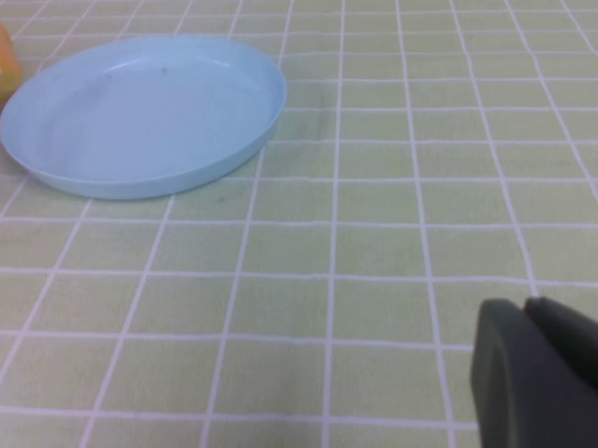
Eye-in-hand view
Determine whether the point at [454, 390] or the point at [225, 230] is closer to the camera.
Answer: The point at [454, 390].
closer one? the point at [279, 65] / the point at [352, 316]
Answer: The point at [352, 316].
What distance separates the point at [461, 258] from the camera? No need to be exact.
Answer: Approx. 0.32 m.
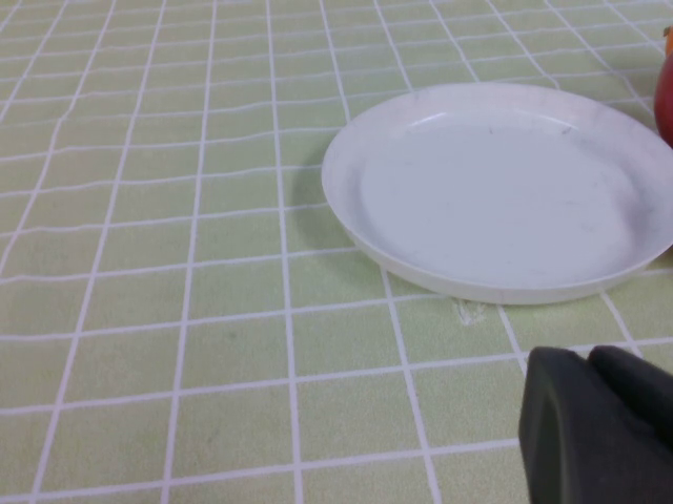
Determine whether the point at [489, 76] or the point at [53, 486] is closer to the camera.
Answer: The point at [53, 486].
closer one? the point at [337, 20] / the point at [268, 292]
Answer: The point at [268, 292].
What distance separates the point at [496, 227] from the camera? No need to be exact.
Answer: Approx. 0.33 m.
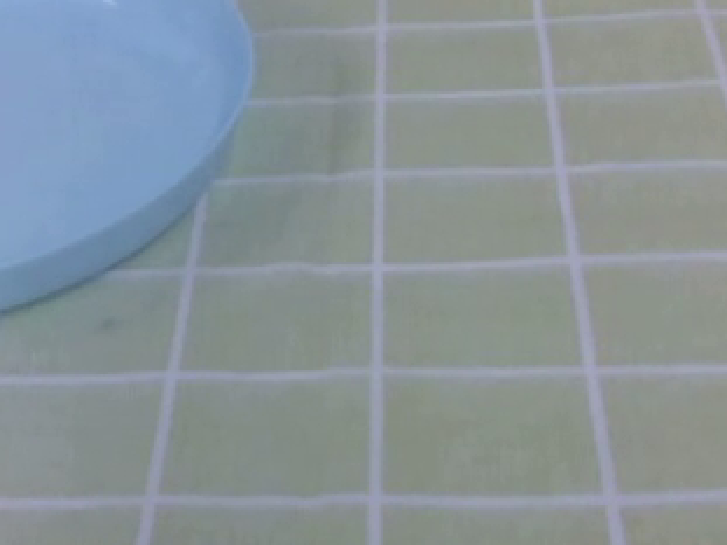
Determine whether the point at [721, 426] or the point at [386, 185] is closer to the camera.
Answer: The point at [721, 426].
closer one? the point at [349, 270] / the point at [241, 66]
Answer: The point at [349, 270].
What distance separates the point at [227, 244] from the camera? No need to be exact.
Answer: Approx. 0.39 m.
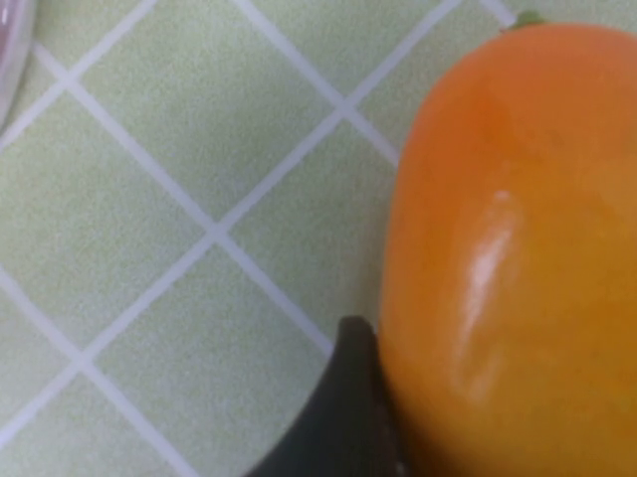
Determine whether the point at [632, 93] or the point at [231, 226] is closer to the camera.
Answer: The point at [632, 93].
closer one? the point at [564, 83] / the point at [87, 260]
Answer: The point at [564, 83].
What distance separates the point at [87, 246] from the camera? No need to be exact.
Answer: Approx. 0.15 m.
